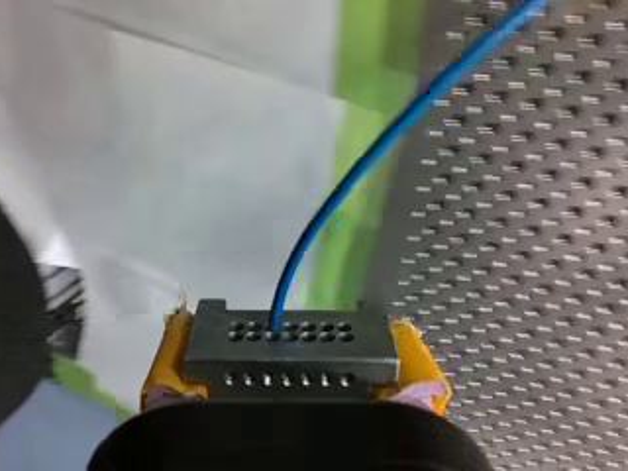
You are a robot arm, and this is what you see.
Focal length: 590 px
How far is the spot at (371, 267) from where the picture was taken? Use a full sentence.

Along the camera's viewing axis, the spot at (371, 267) is 454 mm out.

How far is the spot at (371, 267) located from the spot at (267, 230)? Use a full sentence.

Measured point to point, the spot at (371, 267) and the spot at (267, 230) are 91 mm apart.

Which sits in front relative to the camera, the spot at (101, 316) or the spot at (336, 93)? Use a full sentence.

Of the spot at (101, 316) and the spot at (336, 93), the shallower in depth is the spot at (336, 93).

Guess how far the spot at (538, 369) is from the lens. Use a full sentence.

The camera is separated from the spot at (538, 369) by 441 mm.

Looking at this photo, what's the depth of the spot at (587, 57)? Use a full sentence.

As far as I can tell, the spot at (587, 57) is 334 mm from the camera.

dist the spot at (130, 132) to the spot at (101, 316)? Use a full sentence.

The 3D distance between the spot at (130, 132) and the spot at (101, 316) comes to 261 mm.

